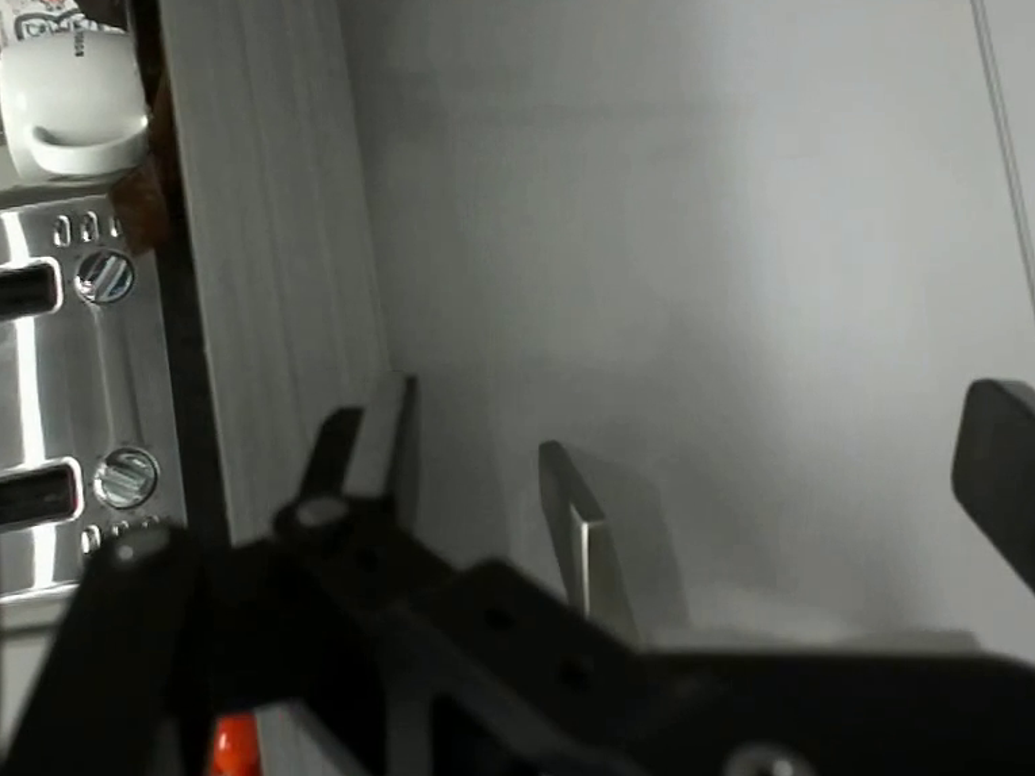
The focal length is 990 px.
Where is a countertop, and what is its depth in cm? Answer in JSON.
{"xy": [272, 148], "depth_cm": 21.6}
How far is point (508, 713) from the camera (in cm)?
8.3
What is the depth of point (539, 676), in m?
0.084
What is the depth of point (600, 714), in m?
0.080
